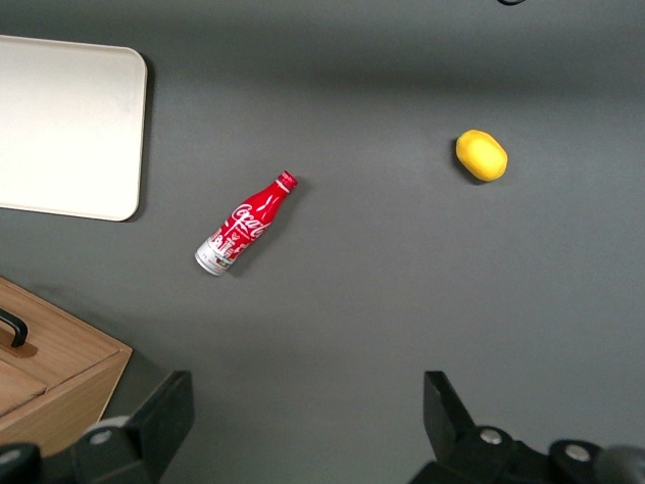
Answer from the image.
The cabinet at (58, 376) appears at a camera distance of 524 millimeters.
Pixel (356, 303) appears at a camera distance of 632 millimeters.
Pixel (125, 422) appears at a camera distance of 110 millimeters.
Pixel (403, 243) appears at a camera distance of 619 millimeters.
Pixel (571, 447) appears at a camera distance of 88 millimeters.
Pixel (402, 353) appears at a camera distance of 634 millimeters.
